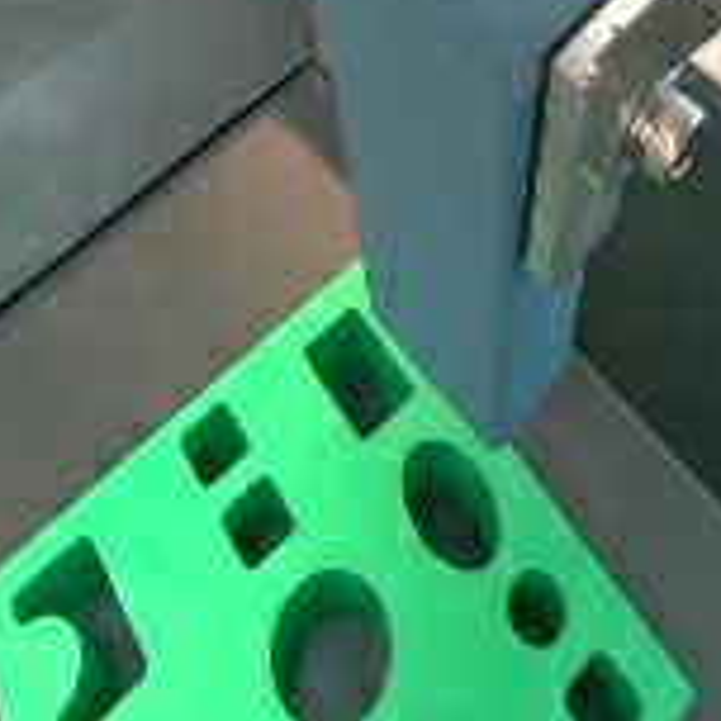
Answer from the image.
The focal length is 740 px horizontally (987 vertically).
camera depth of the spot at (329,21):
13.8 cm
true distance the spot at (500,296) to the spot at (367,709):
26.1 cm
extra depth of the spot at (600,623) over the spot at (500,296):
18.1 cm
